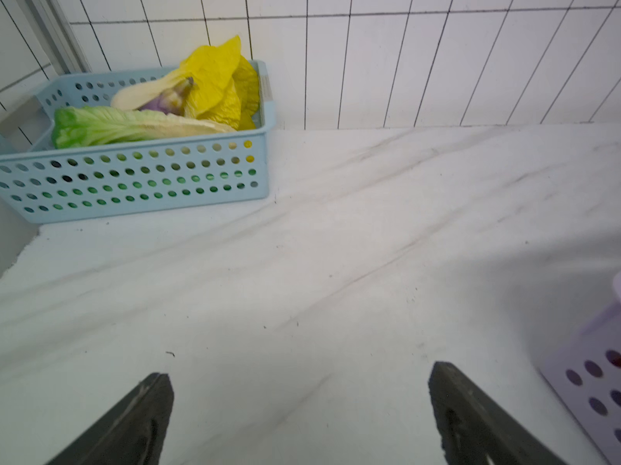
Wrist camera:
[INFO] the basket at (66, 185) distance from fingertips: 28 cm.
